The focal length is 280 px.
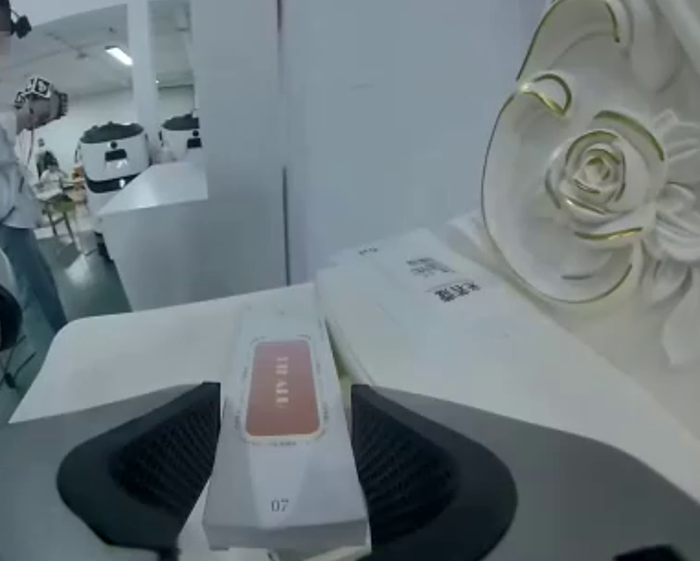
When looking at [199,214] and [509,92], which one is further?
[199,214]

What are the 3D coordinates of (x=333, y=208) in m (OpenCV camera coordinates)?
(-0.031, -0.142, 0.540)

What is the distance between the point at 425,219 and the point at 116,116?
4.27 m

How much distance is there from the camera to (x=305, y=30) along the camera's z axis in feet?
1.51

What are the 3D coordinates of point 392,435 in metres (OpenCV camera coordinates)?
(0.013, 0.045, 0.078)

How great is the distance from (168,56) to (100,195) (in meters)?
2.20

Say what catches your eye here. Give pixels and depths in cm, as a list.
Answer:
- red label (282,389): 10.7 cm

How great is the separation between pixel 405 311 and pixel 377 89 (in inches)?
12.27

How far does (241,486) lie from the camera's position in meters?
0.08

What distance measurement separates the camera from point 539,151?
0.495ft

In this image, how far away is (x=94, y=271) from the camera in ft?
5.39

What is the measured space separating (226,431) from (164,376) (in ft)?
0.58

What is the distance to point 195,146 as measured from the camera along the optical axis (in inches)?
69.16

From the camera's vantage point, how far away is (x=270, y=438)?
0.309 ft

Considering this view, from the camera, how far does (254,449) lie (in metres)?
0.09

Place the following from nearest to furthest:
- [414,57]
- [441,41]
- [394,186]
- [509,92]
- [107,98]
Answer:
[509,92], [441,41], [414,57], [394,186], [107,98]

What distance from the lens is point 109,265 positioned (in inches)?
68.07

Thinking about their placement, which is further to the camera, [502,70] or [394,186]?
[394,186]
